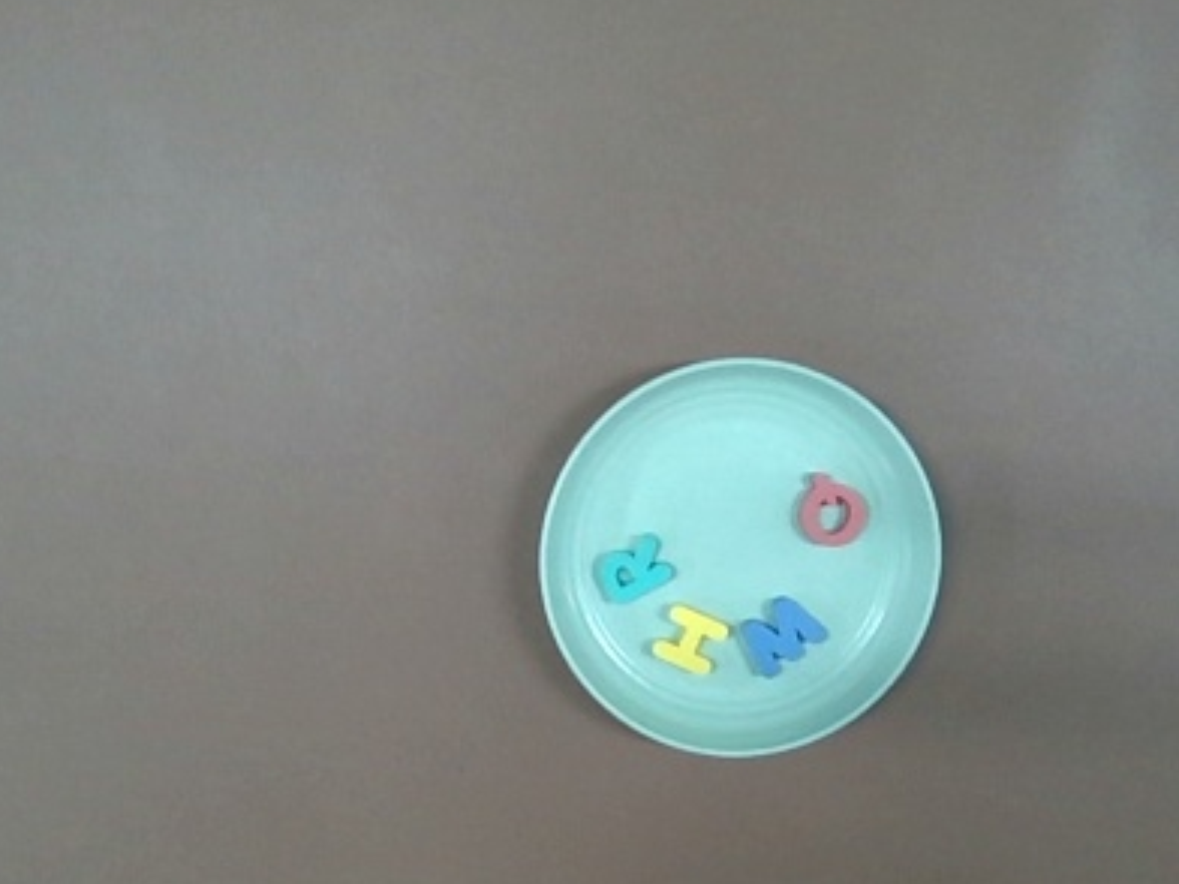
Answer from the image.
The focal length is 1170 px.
(1) The blue round plate at x=687, y=518 — how wide is it in reality (millimeters)? No need to be exact.
Solution: Close to 199 mm.
(2) depth of the blue round plate at x=687, y=518
Give it in millimeters. No need to be exact.
Solution: About 594 mm from the camera.
